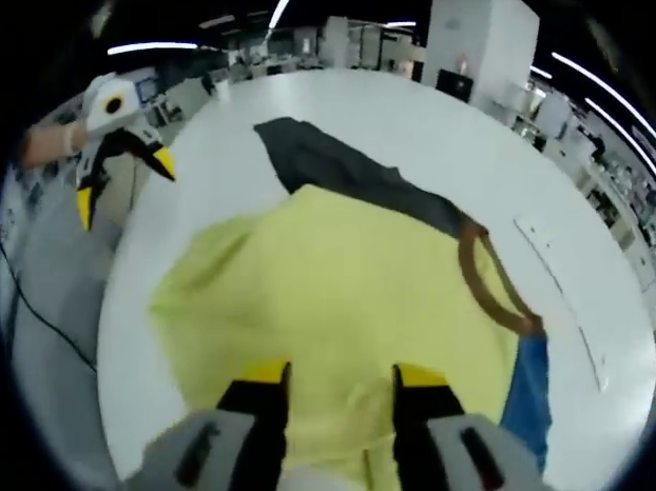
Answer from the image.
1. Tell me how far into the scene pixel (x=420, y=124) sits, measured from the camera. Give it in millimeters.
443mm
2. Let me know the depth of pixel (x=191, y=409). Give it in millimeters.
110mm
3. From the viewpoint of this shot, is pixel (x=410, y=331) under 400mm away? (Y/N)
Y
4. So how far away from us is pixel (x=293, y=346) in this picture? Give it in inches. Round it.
6in
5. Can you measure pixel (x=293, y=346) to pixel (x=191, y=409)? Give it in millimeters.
102mm
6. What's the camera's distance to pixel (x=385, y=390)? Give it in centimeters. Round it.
12cm
